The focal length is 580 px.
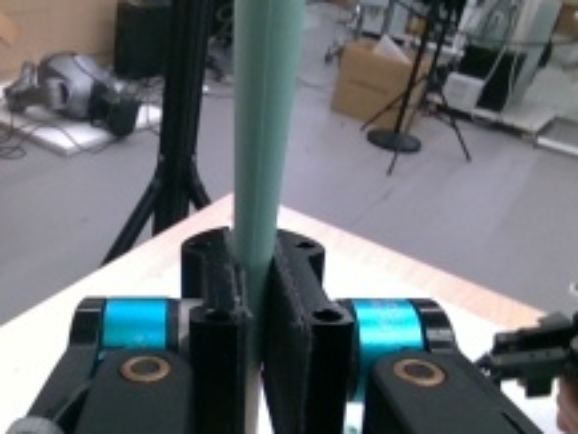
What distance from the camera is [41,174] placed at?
211.7 cm

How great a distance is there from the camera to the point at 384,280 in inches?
28.97

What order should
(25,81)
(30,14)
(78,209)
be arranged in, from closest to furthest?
(78,209) → (25,81) → (30,14)

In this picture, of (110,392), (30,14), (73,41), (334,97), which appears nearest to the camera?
(110,392)

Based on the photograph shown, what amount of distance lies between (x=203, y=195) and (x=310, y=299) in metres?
1.61

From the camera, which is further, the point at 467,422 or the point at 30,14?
the point at 30,14

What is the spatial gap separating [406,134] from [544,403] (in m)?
2.66

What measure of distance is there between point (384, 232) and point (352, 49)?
1413 millimetres

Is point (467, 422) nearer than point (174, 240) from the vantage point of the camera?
Yes

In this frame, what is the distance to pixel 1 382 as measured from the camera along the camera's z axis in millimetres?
459

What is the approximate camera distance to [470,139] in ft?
11.02

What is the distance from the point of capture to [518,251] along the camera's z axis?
2.28 metres

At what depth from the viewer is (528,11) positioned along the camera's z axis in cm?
358.2

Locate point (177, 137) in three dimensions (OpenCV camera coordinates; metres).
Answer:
(-0.306, -0.216, 1.554)

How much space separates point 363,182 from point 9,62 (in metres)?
1.82

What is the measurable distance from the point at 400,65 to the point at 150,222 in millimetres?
1834

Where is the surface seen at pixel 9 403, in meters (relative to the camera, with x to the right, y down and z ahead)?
(-0.230, 0.154, 0.439)

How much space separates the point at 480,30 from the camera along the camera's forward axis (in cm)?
368.2

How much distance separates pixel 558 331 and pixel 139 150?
2.21 m

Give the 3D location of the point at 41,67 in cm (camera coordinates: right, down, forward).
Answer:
(-110.7, -67.1, 247.8)

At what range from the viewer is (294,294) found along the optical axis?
8.7 centimetres

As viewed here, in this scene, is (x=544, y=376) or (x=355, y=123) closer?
(x=544, y=376)

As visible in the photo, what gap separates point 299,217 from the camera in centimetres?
85.1
